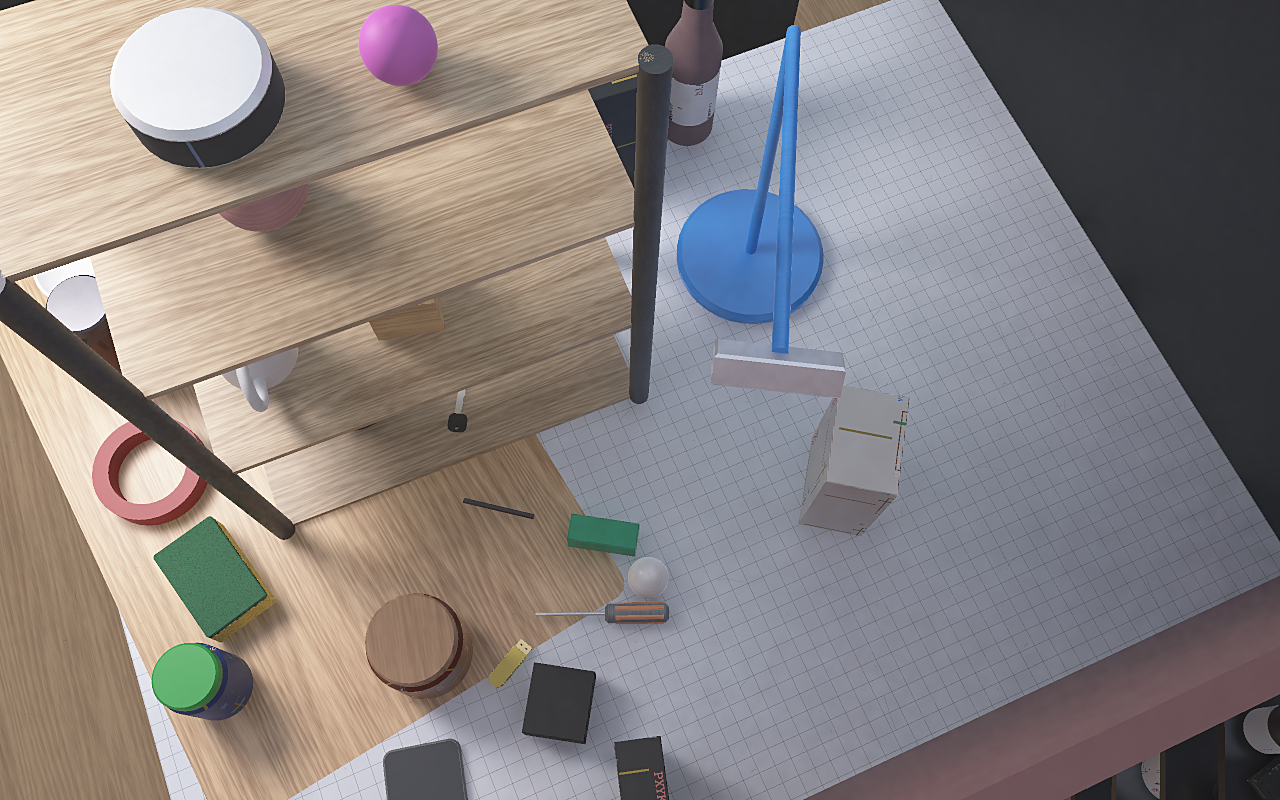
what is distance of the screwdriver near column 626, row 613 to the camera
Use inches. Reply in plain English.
42.4 inches or so.
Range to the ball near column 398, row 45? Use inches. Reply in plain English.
Somewhere near 23.6 inches.
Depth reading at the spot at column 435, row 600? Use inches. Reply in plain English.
It's 39.4 inches away.
